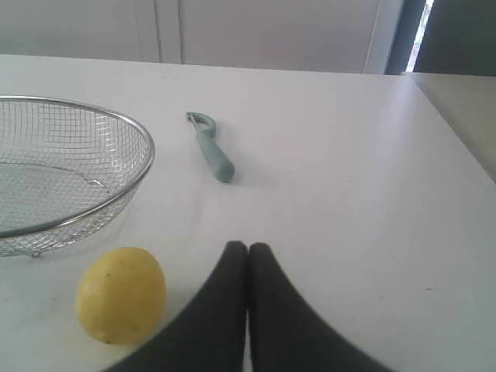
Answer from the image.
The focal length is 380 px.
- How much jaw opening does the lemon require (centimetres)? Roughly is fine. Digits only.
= 6
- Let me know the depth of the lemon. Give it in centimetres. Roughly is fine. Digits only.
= 25
